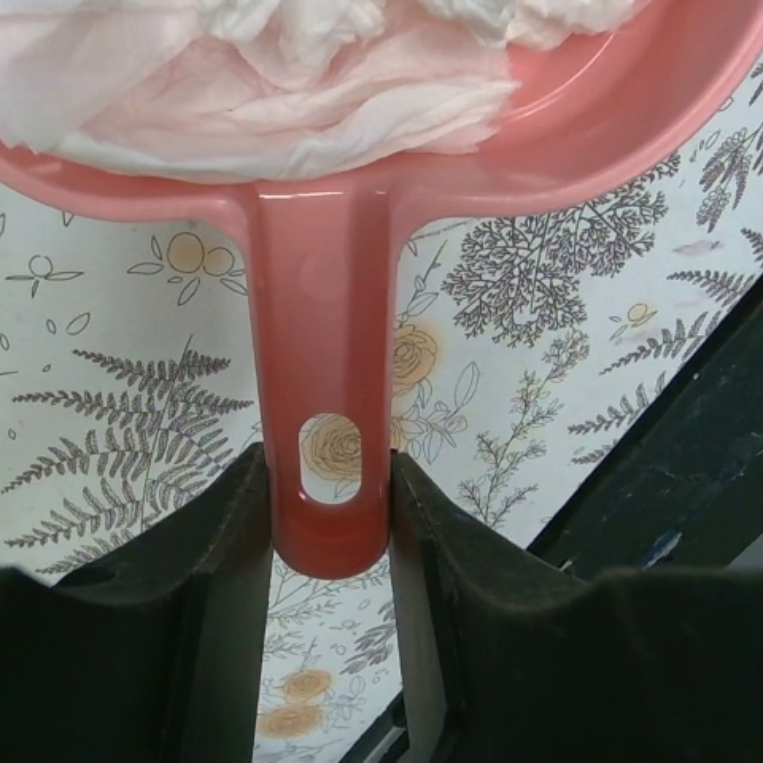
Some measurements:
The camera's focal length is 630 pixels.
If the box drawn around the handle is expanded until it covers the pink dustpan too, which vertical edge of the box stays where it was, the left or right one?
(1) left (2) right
(1) left
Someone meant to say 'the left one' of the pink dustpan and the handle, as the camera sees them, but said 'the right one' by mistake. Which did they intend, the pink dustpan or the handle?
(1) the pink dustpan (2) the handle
(2) the handle
